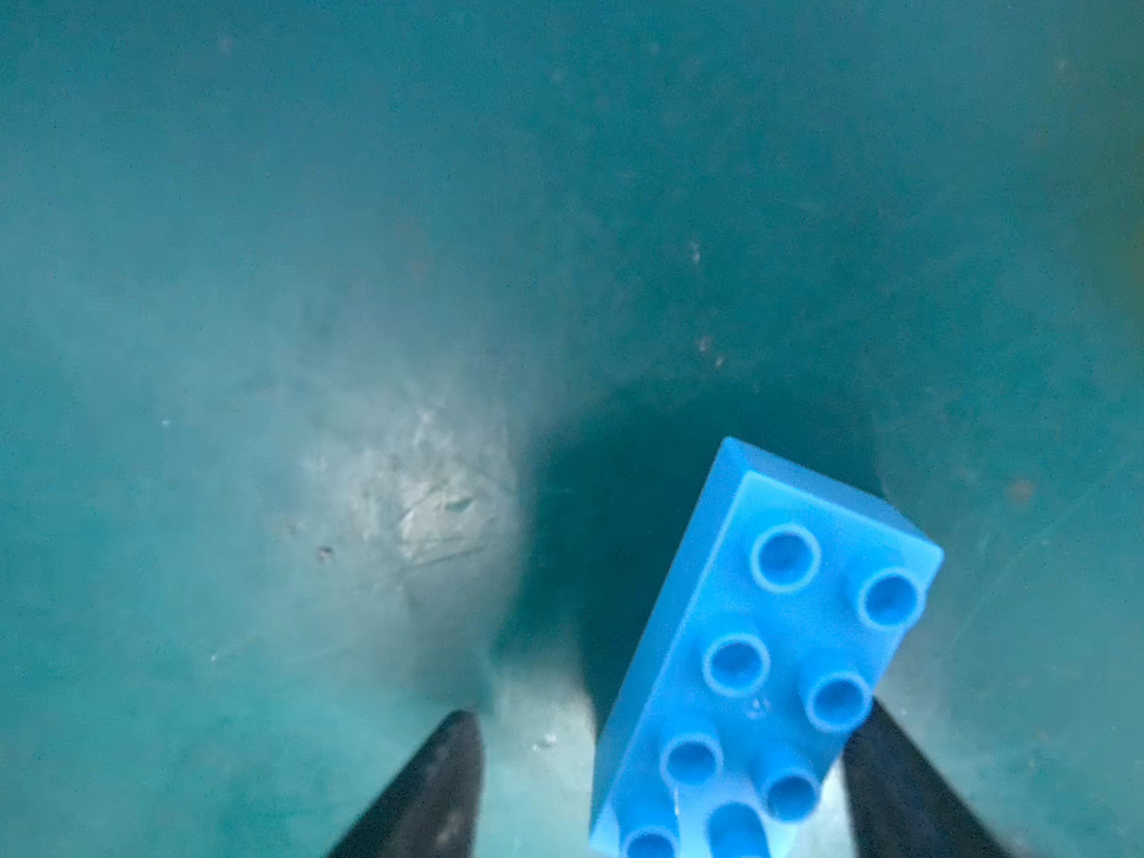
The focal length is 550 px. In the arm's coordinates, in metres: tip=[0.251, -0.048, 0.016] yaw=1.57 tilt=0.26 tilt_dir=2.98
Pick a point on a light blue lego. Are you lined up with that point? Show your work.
Light blue lego: pixel (790, 604)
Going straight down, the gripper lands at: (648, 725)
Error right in the picture ≈ 0.020 m
Error up in the picture ≈ 0.026 m
Picture right, in the arm's axes = (cos(yaw), sin(yaw)) = (cos(1.57), sin(1.57)) = (0.001, 1.000)
Picture up, in the arm's axes = (-sin(yaw), cos(yaw)) = (-1.000, 0.001)
Move = error right × picture right + error up × picture up = 0.020 × (0.001, 1.000) + 0.026 × (-1.000, 0.001) = (-0.026, 0.020) m
New position = tip + move = (0.251, -0.048) + (-0.026, 0.020) = (0.225, -0.028) m
Length of the move = √((-0.026)² + 0.020²) = 0.033 m
Lined up (within 0.02 m)? 0.033 ≥ 0.02, so no
